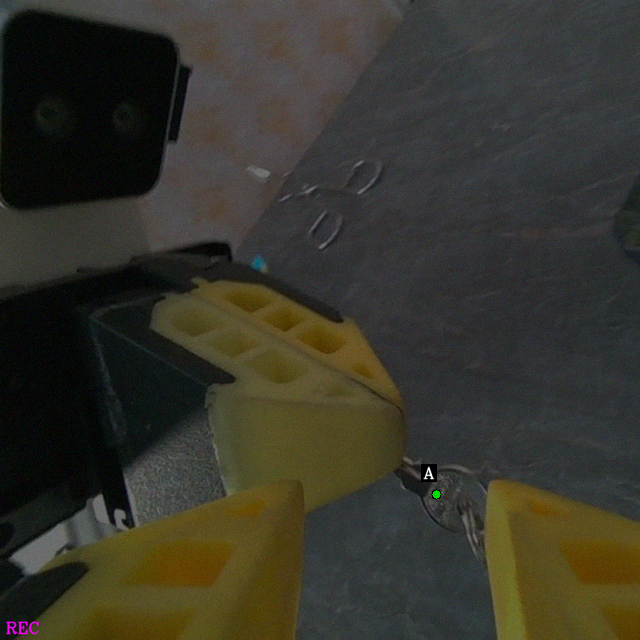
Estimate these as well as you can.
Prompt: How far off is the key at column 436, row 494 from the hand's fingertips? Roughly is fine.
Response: approximately 27 millimetres

